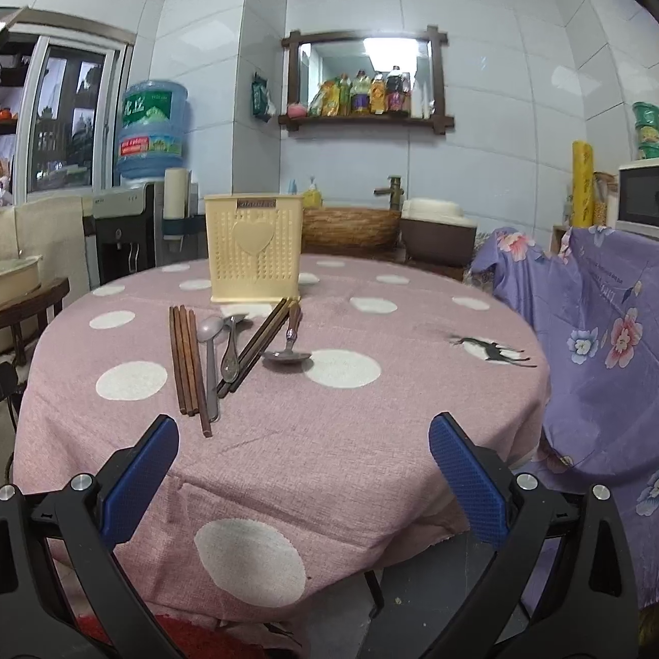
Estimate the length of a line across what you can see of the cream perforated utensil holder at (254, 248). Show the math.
Physical size: about 13.0 cm
Edge pixels: (208, 249), (301, 247)
Size in pixels = sqrt((301 - 208)^2 + (249 - 247)^2) = 93 px
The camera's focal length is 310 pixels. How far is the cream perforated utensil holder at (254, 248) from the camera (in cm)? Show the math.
Distance = focal length * physical size / size in pixels = 310 * 13.0 / 93 = 43.3 cm
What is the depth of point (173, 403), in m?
0.214
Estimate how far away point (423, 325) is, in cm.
37.5
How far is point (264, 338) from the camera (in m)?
0.319
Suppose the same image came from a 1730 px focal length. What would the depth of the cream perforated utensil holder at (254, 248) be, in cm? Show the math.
Distance = focal length * physical size / size in pixels = 1730 * 13.0 / 93 = 241.8 cm
